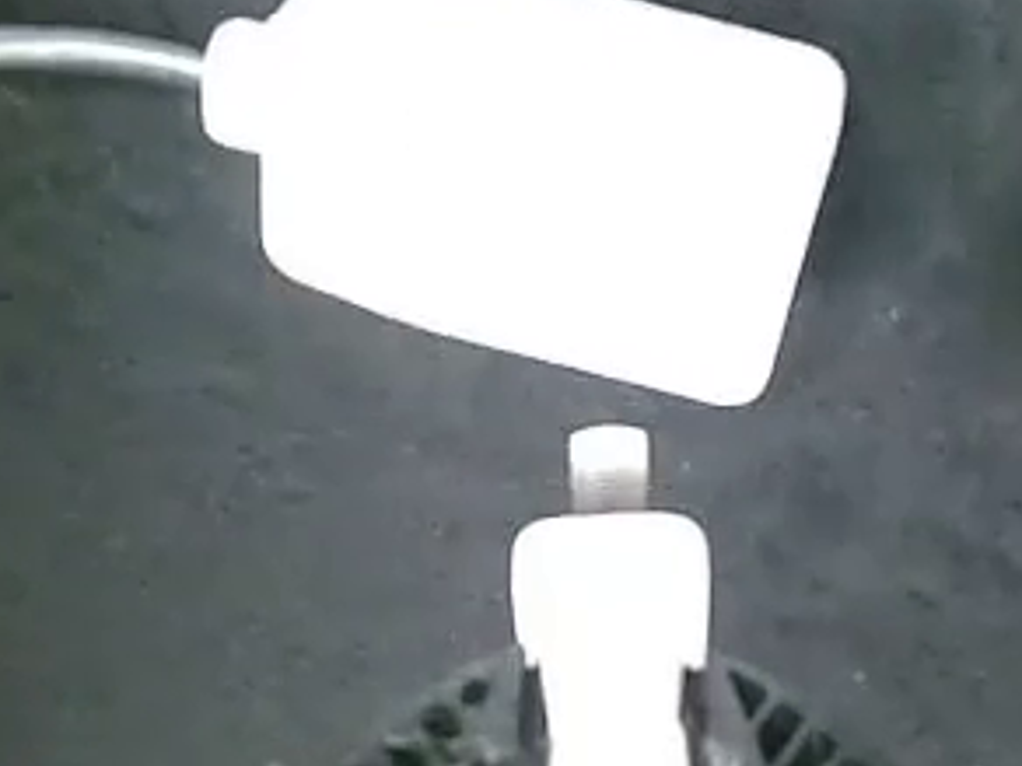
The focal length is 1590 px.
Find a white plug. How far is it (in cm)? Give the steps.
Position in the image: (523, 166)
Edge pixels: (203, 81), (810, 236)
Size in pixels = sqrt((810 - 203)**2 + (236 - 81)**2) = 626 px
Physical size ~ 5.7 cm
Depth = focal length * physical size / size in pixels = 1590 * 5.7 / 626 = 14.5 cm
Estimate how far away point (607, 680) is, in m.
0.13
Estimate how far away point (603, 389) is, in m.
0.17
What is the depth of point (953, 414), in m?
0.17
